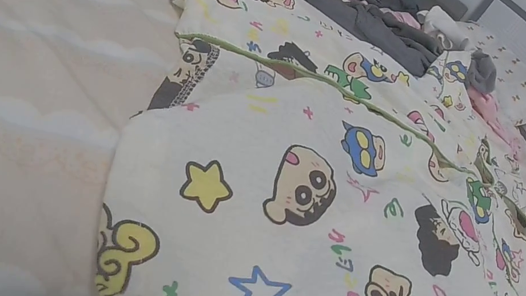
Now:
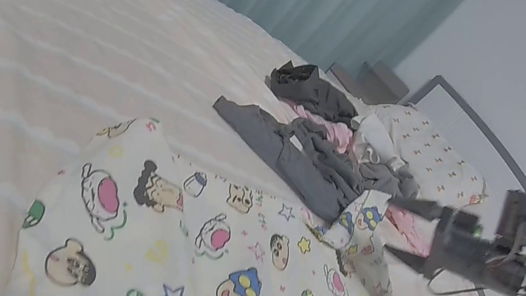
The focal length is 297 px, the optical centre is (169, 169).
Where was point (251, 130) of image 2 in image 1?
[324, 2]
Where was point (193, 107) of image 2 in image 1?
out of view
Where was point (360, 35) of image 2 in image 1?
out of view
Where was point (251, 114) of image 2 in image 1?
out of view
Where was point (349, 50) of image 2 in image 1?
out of view
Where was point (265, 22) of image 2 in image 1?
out of view
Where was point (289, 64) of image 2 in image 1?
out of view
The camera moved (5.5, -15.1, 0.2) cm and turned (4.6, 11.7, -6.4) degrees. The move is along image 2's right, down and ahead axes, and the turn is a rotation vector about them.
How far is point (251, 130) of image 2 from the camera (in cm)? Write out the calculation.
In image 1: (324, 2)
Lens distortion: too large to triangulate
Estimated depth ≈ 47.5 cm
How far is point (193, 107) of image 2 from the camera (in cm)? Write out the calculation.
In image 1: out of view, so can't triangulate
Estimated depth ≈ 45.3 cm
